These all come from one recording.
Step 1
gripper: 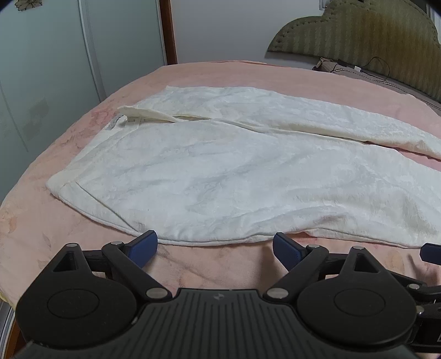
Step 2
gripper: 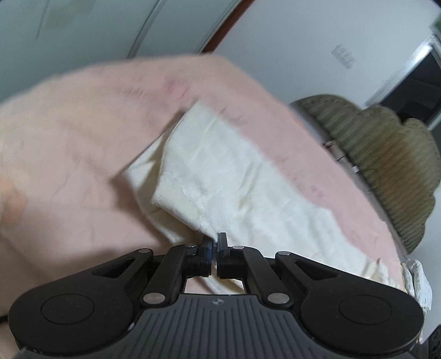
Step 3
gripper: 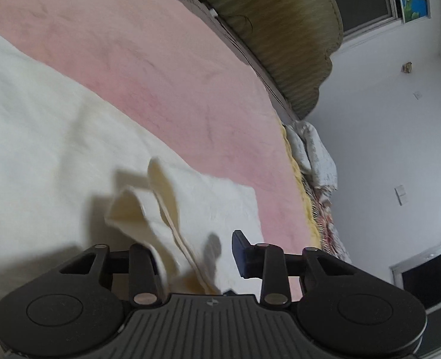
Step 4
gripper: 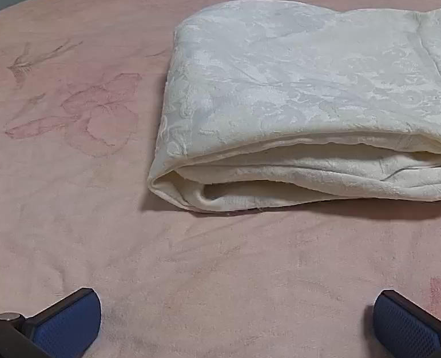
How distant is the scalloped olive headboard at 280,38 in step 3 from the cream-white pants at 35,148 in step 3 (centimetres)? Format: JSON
{"value_cm": 166.0}
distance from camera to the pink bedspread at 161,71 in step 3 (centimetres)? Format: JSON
{"value_cm": 24.4}
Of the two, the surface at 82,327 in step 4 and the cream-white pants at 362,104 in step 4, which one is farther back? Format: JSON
{"value": "cream-white pants at 362,104 in step 4"}
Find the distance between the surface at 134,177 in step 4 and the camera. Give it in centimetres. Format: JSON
{"value_cm": 20.4}
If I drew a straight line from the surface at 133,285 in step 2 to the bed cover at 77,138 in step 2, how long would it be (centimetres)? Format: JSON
{"value_cm": 14.7}
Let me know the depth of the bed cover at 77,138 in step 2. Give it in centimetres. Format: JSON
{"value_cm": 15.3}
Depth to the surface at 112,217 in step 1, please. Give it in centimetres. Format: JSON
{"value_cm": 18.3}
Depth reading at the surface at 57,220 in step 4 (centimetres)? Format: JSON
{"value_cm": 17.9}
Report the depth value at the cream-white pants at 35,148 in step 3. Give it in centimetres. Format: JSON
{"value_cm": 9.3}
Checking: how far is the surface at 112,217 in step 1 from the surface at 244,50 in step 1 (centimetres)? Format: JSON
{"value_cm": 154.4}
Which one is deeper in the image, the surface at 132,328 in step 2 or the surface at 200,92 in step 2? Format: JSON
{"value": "surface at 200,92 in step 2"}
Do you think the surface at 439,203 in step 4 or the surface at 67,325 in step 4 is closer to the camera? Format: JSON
{"value": "surface at 67,325 in step 4"}
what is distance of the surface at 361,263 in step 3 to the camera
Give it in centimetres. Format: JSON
{"value_cm": 146.7}
